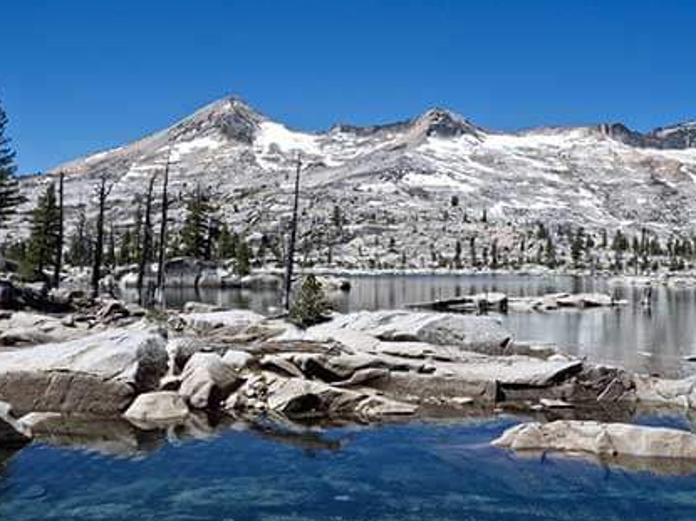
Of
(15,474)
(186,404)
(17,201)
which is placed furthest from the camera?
(17,201)

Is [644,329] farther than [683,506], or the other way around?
[644,329]

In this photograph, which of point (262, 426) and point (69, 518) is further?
point (262, 426)

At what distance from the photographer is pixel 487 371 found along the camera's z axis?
28932mm

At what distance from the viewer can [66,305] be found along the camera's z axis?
6229 centimetres

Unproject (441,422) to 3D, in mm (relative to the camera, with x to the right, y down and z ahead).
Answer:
(2920, 5084, 24677)

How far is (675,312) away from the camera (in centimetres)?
7810

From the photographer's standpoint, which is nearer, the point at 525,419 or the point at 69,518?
the point at 69,518

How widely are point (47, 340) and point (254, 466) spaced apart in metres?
21.2

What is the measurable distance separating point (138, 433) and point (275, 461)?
506 centimetres

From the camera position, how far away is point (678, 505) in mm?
16632

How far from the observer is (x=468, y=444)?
21.8 m

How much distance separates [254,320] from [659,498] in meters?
31.2

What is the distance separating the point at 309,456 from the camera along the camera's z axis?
20.6 m

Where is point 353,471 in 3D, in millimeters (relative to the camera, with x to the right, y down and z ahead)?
(114, 5146, 19187)

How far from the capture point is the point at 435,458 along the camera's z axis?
20421mm

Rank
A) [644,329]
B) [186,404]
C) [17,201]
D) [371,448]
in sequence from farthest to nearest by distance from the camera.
[17,201], [644,329], [186,404], [371,448]

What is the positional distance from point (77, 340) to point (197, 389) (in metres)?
5.23

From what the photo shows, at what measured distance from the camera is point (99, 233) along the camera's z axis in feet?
255

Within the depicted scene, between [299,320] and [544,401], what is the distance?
22.4 meters

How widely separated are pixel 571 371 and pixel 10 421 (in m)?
18.9

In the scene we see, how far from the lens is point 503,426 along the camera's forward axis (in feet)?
79.3

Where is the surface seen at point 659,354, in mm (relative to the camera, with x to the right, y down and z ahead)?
(16607, 5016, 42444)
